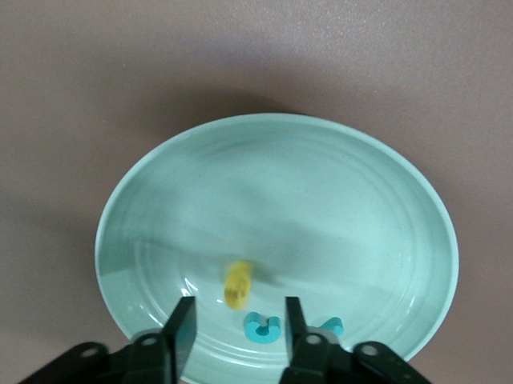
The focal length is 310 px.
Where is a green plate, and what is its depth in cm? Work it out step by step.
Pixel: (321, 193)
Edges: (97, 277), (449, 216)
Size in the image = √((449 − 97)² + (277 − 216)²) = 357 px
True size ≈ 18.7 cm
Depth = focal length × true size / size in the image = 310 × 18.7 / 357 = 16.2 cm
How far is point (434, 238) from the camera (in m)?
0.163
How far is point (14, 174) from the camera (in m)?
0.178
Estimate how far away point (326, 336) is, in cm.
11.8
